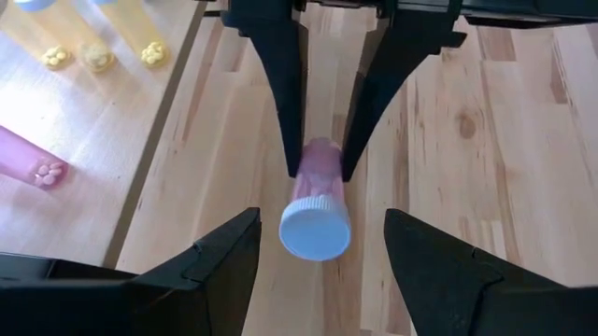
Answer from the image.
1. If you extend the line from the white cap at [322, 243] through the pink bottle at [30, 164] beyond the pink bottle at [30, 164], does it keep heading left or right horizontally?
left
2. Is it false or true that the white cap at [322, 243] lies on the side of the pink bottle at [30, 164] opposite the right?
false
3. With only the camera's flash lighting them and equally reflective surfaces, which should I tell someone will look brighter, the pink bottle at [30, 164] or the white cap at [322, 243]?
the white cap
